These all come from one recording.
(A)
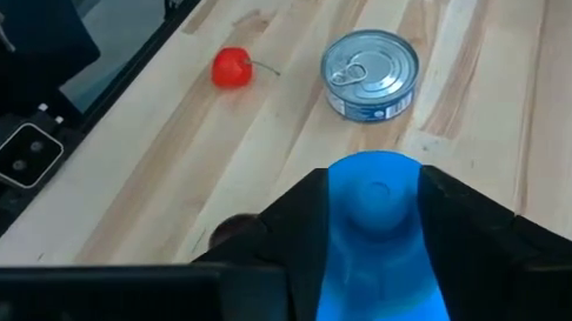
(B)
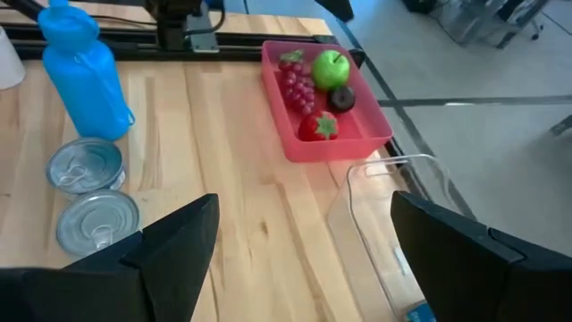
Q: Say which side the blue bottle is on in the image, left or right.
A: left
